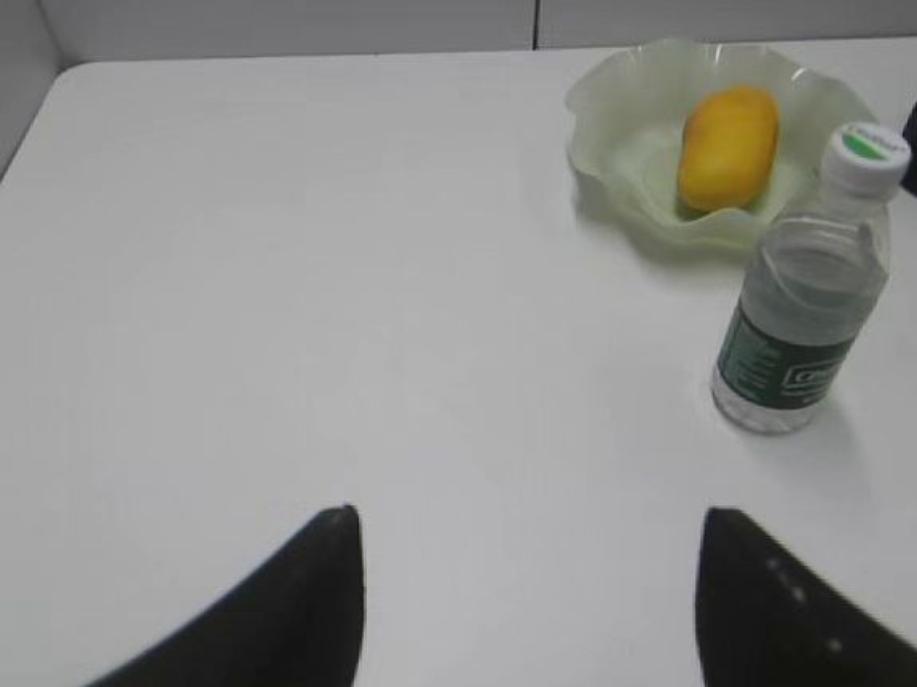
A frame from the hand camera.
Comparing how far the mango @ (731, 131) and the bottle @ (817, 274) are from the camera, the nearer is the bottle.
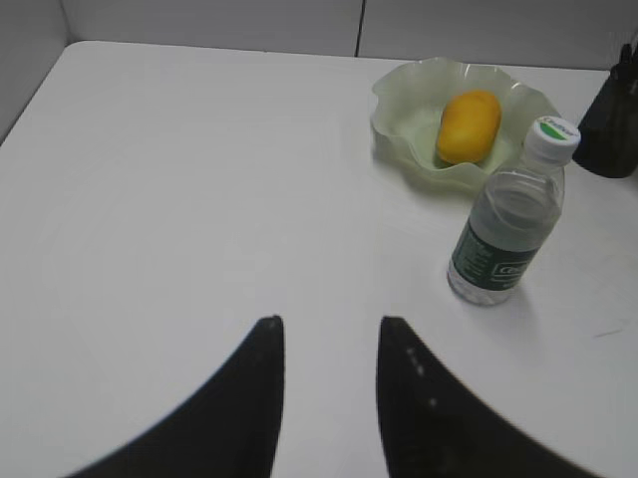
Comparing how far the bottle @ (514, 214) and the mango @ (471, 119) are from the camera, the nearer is the bottle.
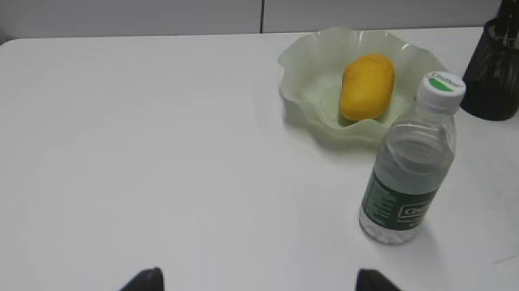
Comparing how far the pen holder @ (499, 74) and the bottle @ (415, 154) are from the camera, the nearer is the bottle.
